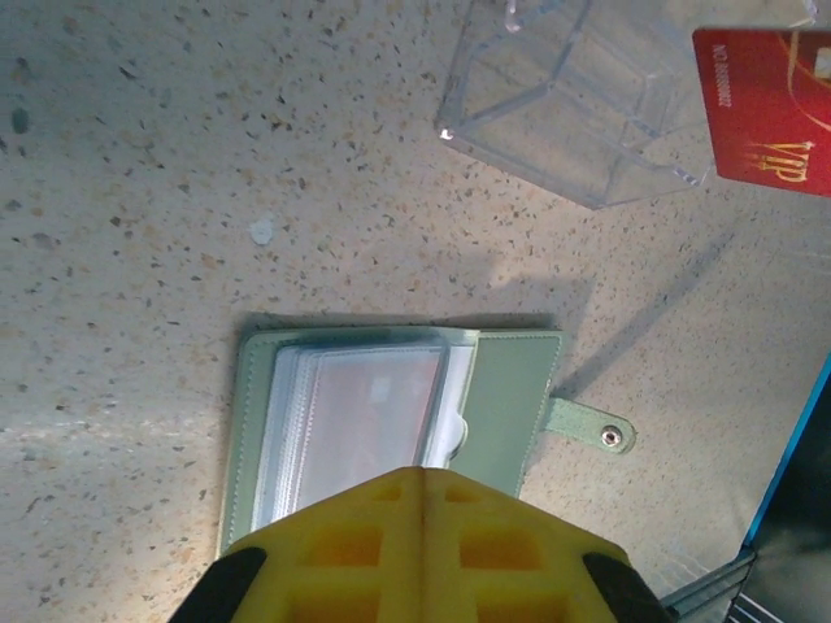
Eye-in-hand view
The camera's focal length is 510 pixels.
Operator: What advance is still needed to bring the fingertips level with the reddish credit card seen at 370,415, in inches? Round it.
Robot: 3
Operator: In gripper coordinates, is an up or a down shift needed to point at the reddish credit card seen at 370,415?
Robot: down
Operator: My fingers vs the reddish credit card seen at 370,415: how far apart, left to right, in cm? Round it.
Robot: left by 2
